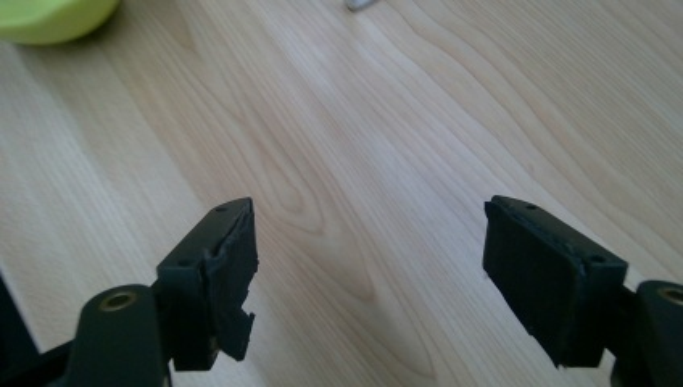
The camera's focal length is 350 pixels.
extra depth of pixel column 606, row 200 over pixel column 564, row 362	10 centimetres
3D distance between pixel column 450, row 110 and pixel column 496, row 26	6 centimetres
distance camera to pixel column 450, row 110	18 centimetres
